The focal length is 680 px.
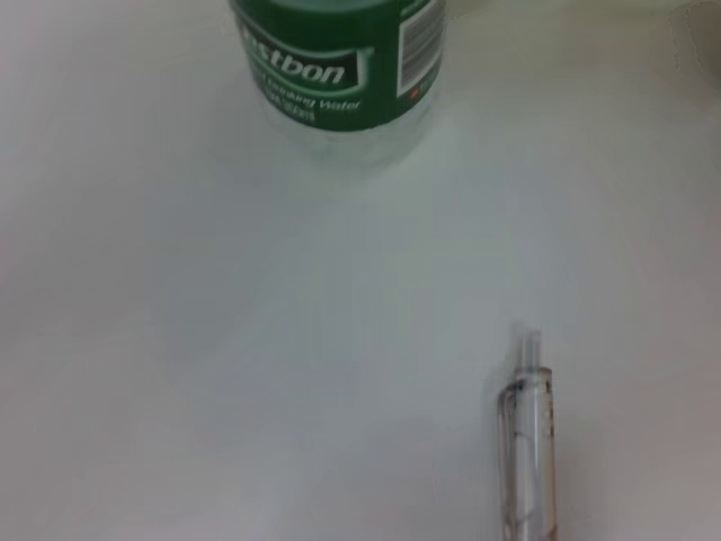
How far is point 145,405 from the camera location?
0.21 meters

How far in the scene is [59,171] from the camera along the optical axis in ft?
0.76

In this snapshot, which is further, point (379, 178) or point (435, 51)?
point (379, 178)

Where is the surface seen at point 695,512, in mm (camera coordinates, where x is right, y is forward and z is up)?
(93, 195, -68)

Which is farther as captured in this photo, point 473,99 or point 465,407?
point 473,99

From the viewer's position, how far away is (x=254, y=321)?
214 mm

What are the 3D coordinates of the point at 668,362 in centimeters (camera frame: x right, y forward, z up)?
(9.0, 20.7, -2.7)

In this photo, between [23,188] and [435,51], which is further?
[23,188]

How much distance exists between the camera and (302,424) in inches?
8.04

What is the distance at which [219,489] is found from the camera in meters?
0.20

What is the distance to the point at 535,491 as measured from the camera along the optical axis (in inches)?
7.67

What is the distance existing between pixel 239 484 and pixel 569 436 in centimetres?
9.7

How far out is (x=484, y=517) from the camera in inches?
7.69

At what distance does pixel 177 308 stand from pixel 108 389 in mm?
31

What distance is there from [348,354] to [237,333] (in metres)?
0.04

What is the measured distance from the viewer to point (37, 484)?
7.92 inches

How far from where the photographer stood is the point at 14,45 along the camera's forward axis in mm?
247

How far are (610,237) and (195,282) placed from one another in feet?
0.44

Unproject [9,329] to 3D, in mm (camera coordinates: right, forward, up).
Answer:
(-112, 215, -18)

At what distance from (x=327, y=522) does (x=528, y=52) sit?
16.9 cm

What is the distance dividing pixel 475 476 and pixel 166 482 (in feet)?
0.30
